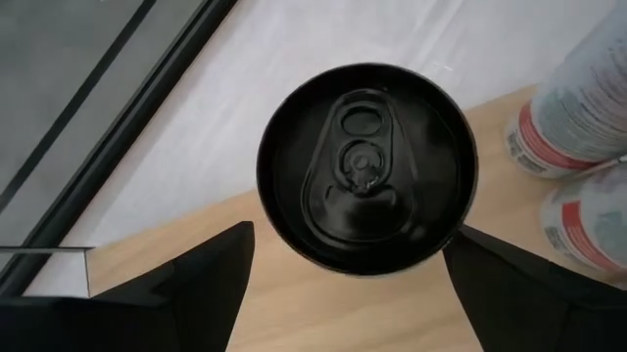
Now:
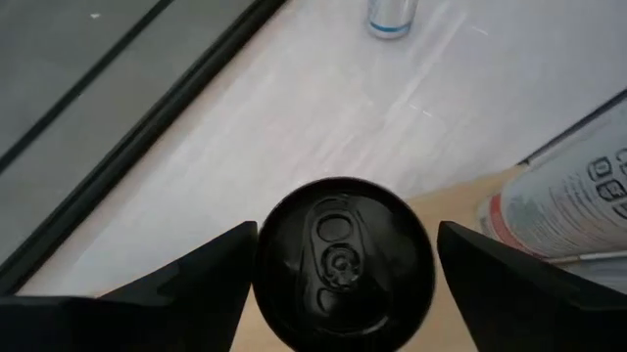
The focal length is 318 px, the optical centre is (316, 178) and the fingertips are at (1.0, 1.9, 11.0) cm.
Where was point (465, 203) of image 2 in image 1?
[493, 125]
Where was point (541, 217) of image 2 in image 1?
[581, 107]
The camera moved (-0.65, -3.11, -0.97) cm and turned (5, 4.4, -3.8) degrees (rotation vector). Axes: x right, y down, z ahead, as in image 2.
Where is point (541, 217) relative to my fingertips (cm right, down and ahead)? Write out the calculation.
Same point in image 1: (581, 107)
Lens distortion: small
Corrected for the turn = (581, 107) rotated by (-5, -4.4, 3.8) degrees = (542, 154)
Disparity in y = 154 − 217 = -63 px
Pixels from centre = 154 − 178 = -24 px
Depth = (focal length × move down − pixels from centre × move ahead) ÷ disparity = (318 × (-3.11) − (-24) × (-0.97)) ÷ (-63) = (-988.98 − 23.28) ÷ (-63) = -1012.26 ÷ (-63) = 16.1 cm
Right of the camera ≈ 11.6 cm
Down from the camera ≈ 2.0 cm
From the fingertips = (right, down, depth) − fingertips = (11.6, 2.0, 16.1) − (1.0, 1.9, 11.0) = (10.6, 0.1, 5.1) cm
Is that point where the fingertips would close? no
